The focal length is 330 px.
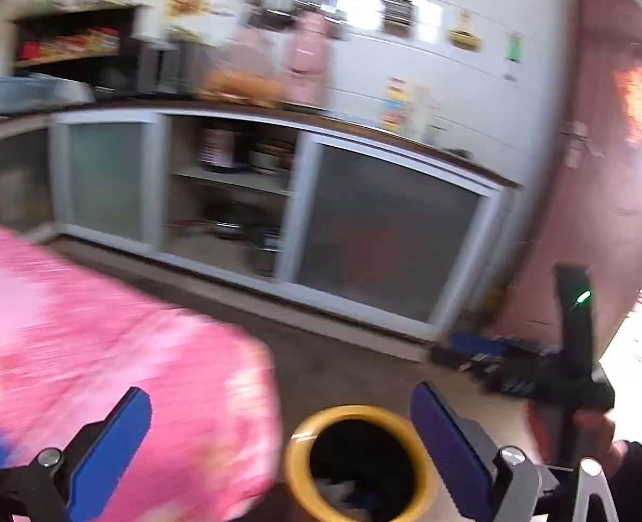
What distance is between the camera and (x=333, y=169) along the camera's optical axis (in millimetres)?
955

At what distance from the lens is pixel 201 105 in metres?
0.903

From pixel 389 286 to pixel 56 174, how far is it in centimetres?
150.5

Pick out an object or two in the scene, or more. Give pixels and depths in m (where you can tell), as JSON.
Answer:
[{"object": "pink flowered cloth", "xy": [69, 361], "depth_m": 0.221}, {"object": "red door", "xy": [613, 160]}, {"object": "yellow-rimmed black trash bin", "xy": [357, 468], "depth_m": 0.636}]

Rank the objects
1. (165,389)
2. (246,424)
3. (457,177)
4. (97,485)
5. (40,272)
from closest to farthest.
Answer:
(97,485) < (165,389) < (246,424) < (40,272) < (457,177)

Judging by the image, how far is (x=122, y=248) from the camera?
3.876 feet

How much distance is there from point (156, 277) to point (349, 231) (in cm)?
82.1

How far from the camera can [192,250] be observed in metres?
1.272

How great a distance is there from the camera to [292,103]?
3.628 feet

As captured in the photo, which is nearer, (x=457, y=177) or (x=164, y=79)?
(x=457, y=177)

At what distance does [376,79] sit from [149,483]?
1520mm

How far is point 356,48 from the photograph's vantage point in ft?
4.033

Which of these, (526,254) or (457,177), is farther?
(526,254)

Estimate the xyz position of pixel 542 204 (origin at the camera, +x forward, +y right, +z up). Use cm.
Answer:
(110.0, 91.9, 25.7)

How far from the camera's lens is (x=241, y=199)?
5.204 feet

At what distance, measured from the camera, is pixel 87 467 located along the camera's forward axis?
52 mm

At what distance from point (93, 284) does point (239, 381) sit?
231mm

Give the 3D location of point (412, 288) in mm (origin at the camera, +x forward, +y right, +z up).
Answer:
(1074, 312, -88)
